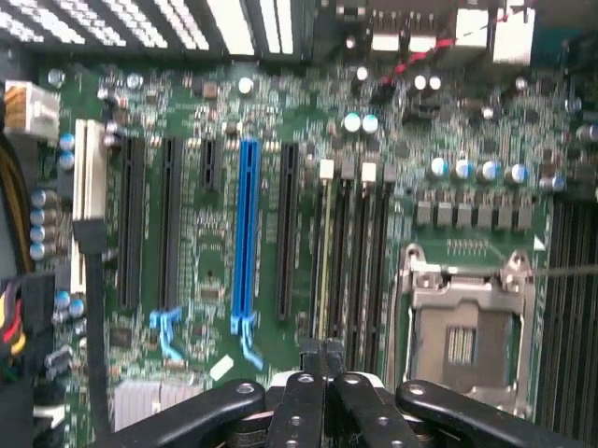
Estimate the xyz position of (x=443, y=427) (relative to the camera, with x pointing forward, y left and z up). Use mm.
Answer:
(92, -37, -50)

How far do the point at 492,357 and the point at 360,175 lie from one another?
119 mm

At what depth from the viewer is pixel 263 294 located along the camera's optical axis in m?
0.195

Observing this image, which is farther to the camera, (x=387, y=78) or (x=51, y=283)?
(x=51, y=283)

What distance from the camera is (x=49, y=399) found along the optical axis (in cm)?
19.5

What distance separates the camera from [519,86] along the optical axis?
178 millimetres

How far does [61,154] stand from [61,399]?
133 millimetres

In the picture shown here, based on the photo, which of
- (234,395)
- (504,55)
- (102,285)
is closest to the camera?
(234,395)

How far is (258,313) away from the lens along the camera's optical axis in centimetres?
19.5

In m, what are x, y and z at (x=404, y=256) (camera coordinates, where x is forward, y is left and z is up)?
(0.192, -0.055, -0.014)

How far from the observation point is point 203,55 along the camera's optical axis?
18.6 cm

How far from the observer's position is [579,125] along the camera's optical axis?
0.622 feet

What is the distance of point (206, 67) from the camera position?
19.1cm

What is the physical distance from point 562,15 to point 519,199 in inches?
3.37

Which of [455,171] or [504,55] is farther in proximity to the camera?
[455,171]

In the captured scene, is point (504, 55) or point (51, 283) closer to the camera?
point (504, 55)

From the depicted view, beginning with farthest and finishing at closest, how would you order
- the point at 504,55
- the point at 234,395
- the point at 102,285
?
the point at 102,285, the point at 504,55, the point at 234,395

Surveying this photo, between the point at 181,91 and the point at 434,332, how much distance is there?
183 mm

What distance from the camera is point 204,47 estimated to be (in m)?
0.176

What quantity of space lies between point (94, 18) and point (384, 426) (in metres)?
0.184

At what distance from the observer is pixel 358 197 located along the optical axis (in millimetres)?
188

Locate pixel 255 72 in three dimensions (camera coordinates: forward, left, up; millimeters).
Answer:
(191, 22, 81)

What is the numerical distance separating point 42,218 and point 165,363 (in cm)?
9.9
